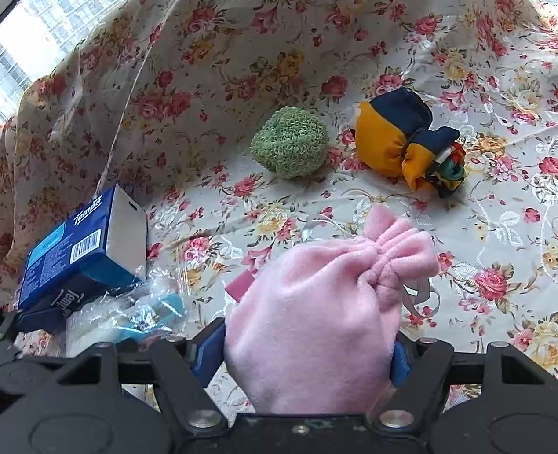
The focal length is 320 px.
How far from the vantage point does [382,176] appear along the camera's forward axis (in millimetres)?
255

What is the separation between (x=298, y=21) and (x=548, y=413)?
320 mm

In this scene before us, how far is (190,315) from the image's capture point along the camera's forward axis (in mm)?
248

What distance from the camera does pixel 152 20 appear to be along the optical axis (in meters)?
0.266

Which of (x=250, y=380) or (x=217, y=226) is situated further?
(x=217, y=226)

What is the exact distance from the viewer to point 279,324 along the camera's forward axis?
9.9 centimetres

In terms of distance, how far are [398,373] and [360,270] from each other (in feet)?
0.119

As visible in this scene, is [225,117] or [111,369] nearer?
[111,369]

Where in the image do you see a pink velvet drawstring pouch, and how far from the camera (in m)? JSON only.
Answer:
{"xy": [320, 298], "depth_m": 0.098}

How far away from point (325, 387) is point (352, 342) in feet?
0.055

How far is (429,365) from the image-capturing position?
72 mm

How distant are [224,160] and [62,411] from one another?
30.6 cm

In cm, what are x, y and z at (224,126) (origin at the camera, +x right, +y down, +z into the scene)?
(-5.7, -10.5, 32.9)

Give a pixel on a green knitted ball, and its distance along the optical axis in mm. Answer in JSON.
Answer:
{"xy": [289, 142], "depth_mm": 251}

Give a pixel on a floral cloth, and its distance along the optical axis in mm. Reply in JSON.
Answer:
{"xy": [514, 86], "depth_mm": 245}

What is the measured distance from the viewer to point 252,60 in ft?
0.946

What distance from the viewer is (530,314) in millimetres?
153

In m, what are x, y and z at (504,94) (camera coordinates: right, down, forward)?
(0.218, -0.135, 0.249)

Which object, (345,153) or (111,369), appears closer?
(111,369)

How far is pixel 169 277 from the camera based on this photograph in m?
0.279
